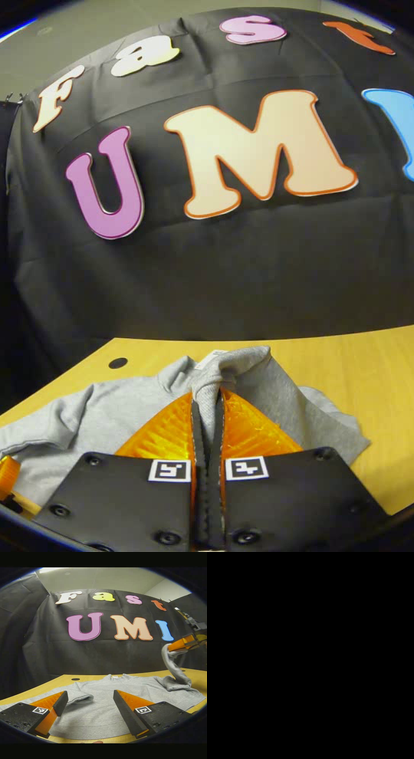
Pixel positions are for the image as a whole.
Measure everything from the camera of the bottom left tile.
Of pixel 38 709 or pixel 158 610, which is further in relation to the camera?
pixel 158 610

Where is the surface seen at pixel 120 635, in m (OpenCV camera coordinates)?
(0.137, -0.182, 0.710)

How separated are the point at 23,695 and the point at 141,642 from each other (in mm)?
853

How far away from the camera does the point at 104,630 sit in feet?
2.308

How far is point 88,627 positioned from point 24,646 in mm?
586

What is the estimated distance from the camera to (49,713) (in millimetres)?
63

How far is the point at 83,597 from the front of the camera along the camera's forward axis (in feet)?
2.345

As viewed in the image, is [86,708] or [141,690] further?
[141,690]

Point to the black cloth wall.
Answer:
(2, 646)

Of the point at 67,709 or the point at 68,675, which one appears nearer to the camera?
the point at 67,709

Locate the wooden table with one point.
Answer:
[206, 676]

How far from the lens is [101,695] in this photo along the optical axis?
0.268m

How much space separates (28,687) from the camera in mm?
569

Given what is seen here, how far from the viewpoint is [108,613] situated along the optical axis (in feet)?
2.372

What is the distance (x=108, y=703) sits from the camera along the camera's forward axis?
0.213 m

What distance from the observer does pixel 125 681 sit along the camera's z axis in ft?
1.379

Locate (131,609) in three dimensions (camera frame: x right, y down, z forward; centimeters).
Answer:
(28.1, -49.7, 75.8)

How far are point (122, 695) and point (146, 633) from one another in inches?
30.34

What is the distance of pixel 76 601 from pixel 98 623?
1.176ft
